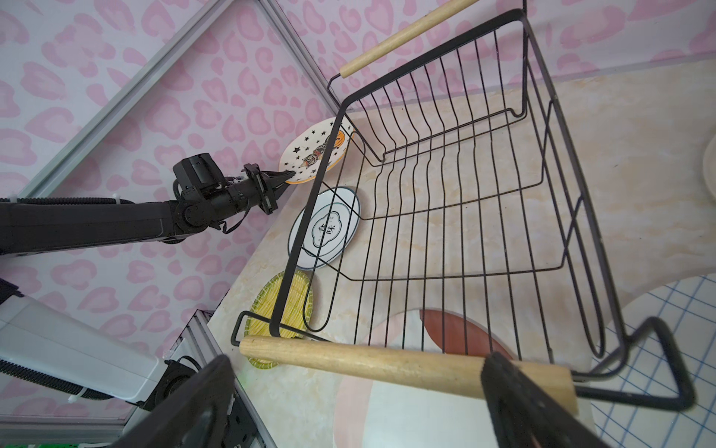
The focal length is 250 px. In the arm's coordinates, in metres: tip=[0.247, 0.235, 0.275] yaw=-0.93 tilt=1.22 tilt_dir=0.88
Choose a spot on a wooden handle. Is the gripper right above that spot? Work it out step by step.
Wooden handle: pixel (438, 372)
Going straight down, the gripper lands at: (421, 393)
Offset right in the image ~ 0.012 m
Offset up in the image ~ 0.008 m
Image right, in the arm's axes = (cos(yaw), sin(yaw)) = (cos(-0.93), sin(-0.93)) = (0.598, -0.802)
Image up, in the arm's axes = (-sin(yaw), cos(yaw)) = (0.802, 0.598)
Move = offset right * image right + offset up * image up = 0.012 * (0.598, -0.802) + 0.008 * (0.802, 0.598) = (0.014, -0.005) m
Goal = tip + move = (0.247, 0.235) + (0.014, -0.005) = (0.261, 0.230) m
Length of the move = sqrt(0.014**2 + (-0.005)**2) = 0.015 m
Lined up (within 0.02 m)? 0.015 < 0.02, so yes
